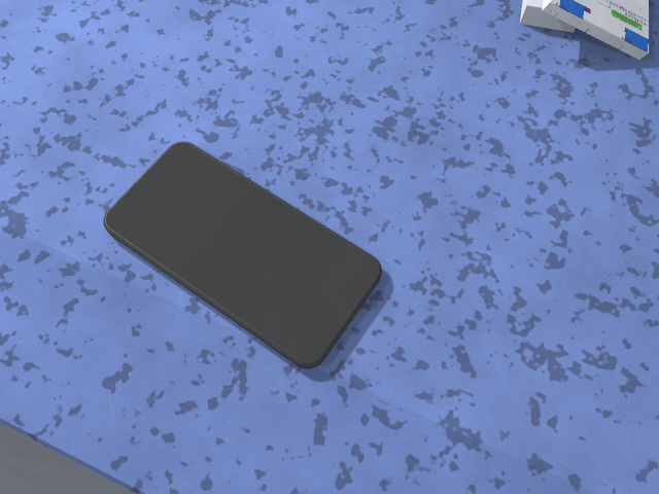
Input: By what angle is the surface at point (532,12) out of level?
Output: 90 degrees
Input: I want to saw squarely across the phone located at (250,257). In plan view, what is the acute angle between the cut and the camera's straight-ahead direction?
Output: 35 degrees
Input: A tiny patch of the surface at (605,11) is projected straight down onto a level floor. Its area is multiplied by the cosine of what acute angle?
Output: 20 degrees
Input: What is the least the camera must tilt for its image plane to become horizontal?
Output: 25 degrees
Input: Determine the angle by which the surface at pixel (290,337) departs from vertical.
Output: 90 degrees
